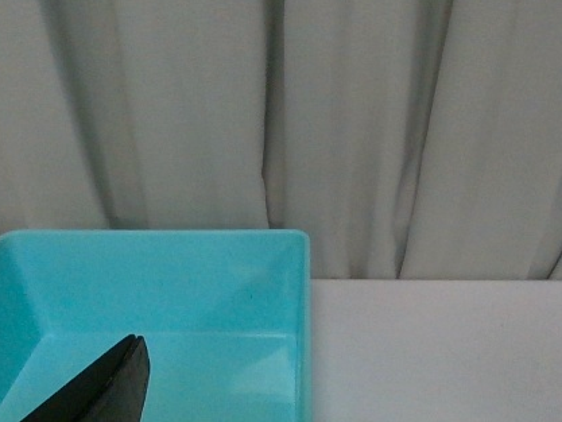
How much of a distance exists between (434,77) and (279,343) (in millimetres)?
254

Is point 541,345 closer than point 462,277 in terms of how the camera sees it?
Yes

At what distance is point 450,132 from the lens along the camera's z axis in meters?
0.433

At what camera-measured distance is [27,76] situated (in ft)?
1.367

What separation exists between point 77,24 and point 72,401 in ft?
1.305

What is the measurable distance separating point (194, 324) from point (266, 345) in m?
0.065

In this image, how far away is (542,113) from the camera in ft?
1.375

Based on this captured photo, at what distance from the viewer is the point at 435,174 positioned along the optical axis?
460mm

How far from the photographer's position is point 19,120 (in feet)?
1.437

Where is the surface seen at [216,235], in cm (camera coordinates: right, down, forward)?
(-5.0, 1.9, 42.4)

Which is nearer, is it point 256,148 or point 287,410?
point 287,410

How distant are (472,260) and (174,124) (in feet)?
1.016

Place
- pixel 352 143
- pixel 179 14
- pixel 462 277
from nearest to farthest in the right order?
1. pixel 179 14
2. pixel 352 143
3. pixel 462 277

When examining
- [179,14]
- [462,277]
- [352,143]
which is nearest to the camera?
[179,14]

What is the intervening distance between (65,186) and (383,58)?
287mm

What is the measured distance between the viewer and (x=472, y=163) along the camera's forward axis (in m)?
0.450

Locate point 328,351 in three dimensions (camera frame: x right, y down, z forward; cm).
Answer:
(4.1, 12.0, 45.5)

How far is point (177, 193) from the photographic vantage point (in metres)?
0.485

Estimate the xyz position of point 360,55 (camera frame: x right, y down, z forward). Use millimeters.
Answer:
(60, -117, 407)

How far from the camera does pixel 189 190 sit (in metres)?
0.483

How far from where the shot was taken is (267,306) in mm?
458

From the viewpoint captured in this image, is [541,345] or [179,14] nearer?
[179,14]

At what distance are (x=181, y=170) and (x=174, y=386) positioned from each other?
17.9 cm
